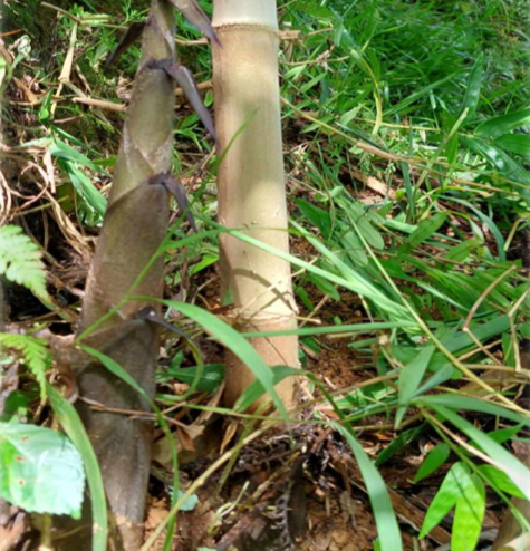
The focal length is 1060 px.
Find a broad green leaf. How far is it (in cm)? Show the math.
Pixel: (446, 496)
Edge pixels: (421, 538), (465, 465)
Size in the image = √((465 − 421)² + (538 − 465)²) = 85 px
Actual size ≈ 9.1 cm
Depth = focal length × actual size ÷ size in the image = 1060 × 9.1 ÷ 85 = 113.5 cm
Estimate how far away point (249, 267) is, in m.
1.24
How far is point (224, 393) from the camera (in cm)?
124.7
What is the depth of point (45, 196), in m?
1.48
